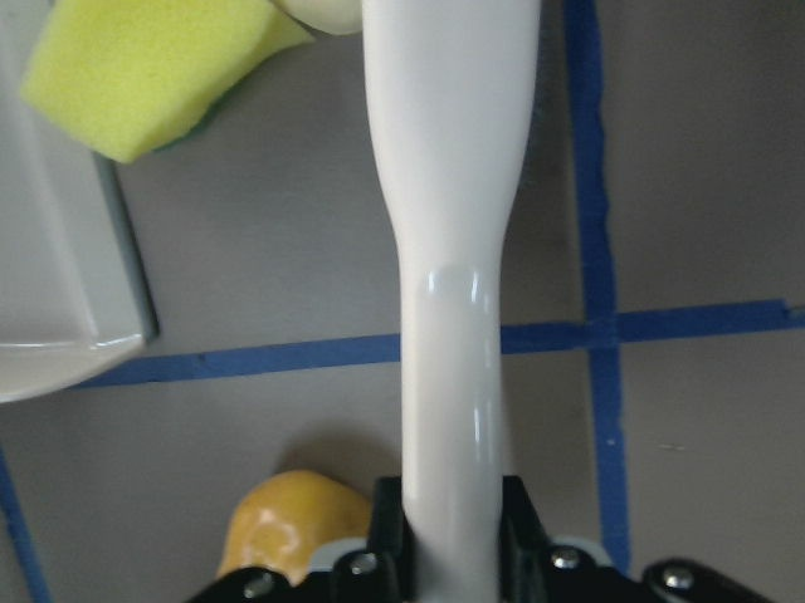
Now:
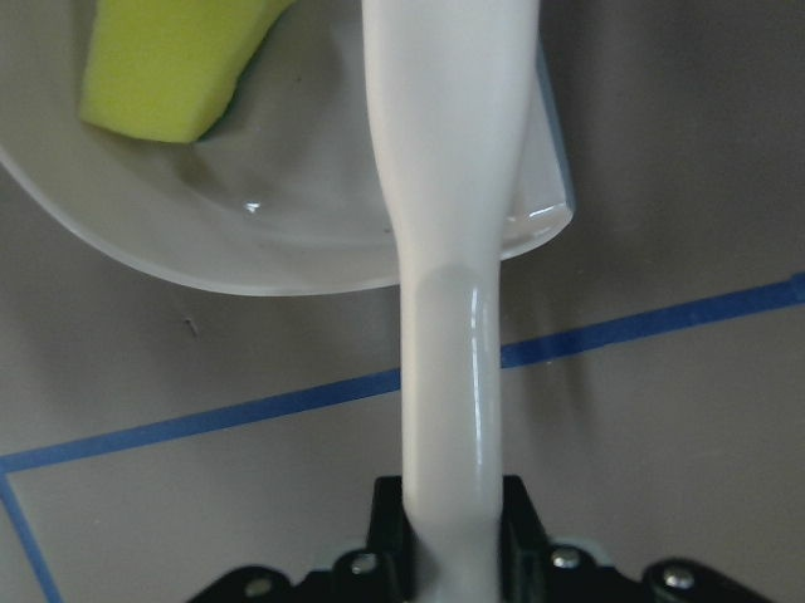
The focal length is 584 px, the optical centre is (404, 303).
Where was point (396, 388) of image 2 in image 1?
out of view
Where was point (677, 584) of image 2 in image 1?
on the gripper
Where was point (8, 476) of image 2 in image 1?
out of view
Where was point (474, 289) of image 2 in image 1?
moved
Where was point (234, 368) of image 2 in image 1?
out of view
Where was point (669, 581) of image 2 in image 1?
on the gripper
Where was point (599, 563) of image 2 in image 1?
on the gripper
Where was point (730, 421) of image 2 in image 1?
out of view
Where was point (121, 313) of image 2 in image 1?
out of view
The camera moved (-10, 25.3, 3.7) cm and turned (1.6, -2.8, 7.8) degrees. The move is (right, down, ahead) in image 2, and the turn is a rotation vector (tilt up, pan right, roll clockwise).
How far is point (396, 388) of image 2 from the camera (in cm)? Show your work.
Same point in image 1: out of view, so can't triangulate
Depth by eye ≈ 24.6 cm
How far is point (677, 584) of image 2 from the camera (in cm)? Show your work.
Same point in image 1: it moves with the camera, so can't triangulate
Depth by eye ≈ 10.3 cm
